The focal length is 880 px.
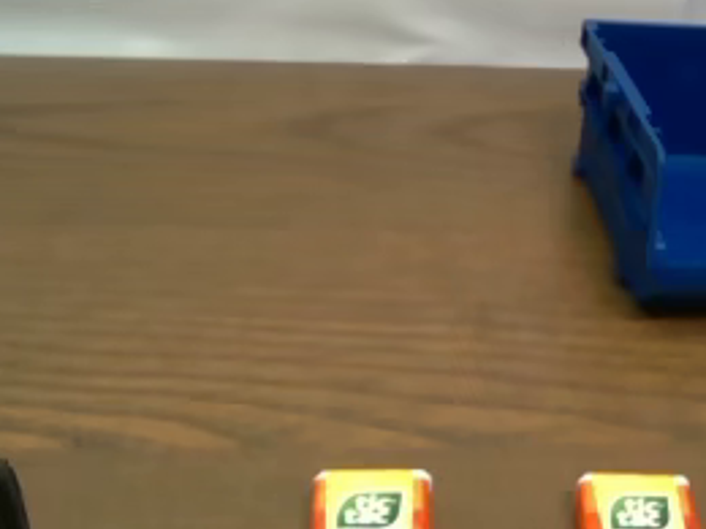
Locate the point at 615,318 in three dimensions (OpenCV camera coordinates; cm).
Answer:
(11.6, 2.4, 38.0)

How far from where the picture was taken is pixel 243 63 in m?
0.598

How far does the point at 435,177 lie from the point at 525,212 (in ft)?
0.185

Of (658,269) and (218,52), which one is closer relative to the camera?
(658,269)

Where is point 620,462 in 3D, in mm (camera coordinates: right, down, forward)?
(97, 71, 316)

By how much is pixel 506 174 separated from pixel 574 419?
0.184 meters

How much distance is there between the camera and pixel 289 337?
375mm

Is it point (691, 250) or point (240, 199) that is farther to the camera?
point (240, 199)

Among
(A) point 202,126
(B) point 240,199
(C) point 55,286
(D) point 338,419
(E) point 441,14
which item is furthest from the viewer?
(E) point 441,14

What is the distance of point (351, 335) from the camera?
37.4cm

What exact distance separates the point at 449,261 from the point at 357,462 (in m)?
0.128

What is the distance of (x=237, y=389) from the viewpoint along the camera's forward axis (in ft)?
1.147

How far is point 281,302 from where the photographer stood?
393 millimetres

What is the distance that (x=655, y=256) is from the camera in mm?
358

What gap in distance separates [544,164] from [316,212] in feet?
0.448

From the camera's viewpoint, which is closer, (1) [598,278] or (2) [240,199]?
(1) [598,278]

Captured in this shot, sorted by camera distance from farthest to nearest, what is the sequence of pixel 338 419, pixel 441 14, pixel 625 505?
1. pixel 441 14
2. pixel 338 419
3. pixel 625 505

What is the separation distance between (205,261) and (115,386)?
84mm

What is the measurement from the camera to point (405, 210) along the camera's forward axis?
0.451 meters

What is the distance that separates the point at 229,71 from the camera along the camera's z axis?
58.9 cm

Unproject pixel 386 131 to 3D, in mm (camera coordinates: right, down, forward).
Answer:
(21, -80, 522)

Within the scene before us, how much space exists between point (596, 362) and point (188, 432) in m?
0.163

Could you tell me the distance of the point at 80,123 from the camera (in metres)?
0.529
